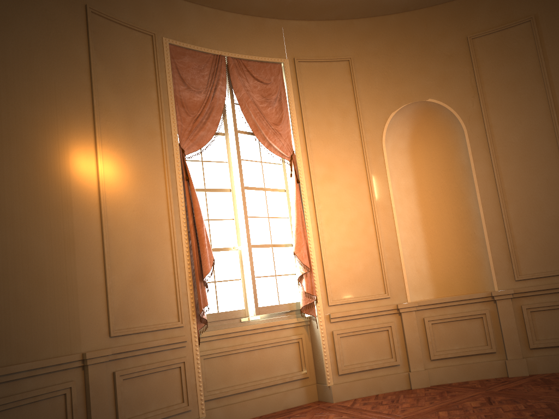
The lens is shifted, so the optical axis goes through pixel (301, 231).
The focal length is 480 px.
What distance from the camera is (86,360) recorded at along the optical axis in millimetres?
3473

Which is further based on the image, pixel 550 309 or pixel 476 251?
pixel 476 251

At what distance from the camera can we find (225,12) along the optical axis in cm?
527

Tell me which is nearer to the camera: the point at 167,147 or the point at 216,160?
the point at 167,147

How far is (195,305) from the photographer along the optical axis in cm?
440

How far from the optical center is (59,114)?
147 inches

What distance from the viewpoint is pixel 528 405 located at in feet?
12.6

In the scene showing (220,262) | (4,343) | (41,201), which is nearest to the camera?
(4,343)

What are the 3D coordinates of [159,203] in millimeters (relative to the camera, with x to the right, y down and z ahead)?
(-1277, -252, 4348)

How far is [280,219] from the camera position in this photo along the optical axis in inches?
209

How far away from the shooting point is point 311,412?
4622 mm

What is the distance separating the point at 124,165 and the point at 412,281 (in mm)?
3340

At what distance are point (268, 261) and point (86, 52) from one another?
2.54m

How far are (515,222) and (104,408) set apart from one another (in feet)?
14.2

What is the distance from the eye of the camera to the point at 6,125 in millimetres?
3306

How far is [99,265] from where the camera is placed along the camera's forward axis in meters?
3.78

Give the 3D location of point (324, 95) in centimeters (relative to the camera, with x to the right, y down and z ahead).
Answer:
(26, -156, 553)

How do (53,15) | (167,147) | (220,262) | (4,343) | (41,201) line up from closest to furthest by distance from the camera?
(4,343)
(41,201)
(53,15)
(167,147)
(220,262)

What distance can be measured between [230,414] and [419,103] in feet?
13.0

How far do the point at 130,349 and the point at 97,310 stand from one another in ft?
1.31

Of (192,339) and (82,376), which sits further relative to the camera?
(192,339)

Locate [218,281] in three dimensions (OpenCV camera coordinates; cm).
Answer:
(-83, 50, 483)

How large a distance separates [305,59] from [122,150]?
245cm
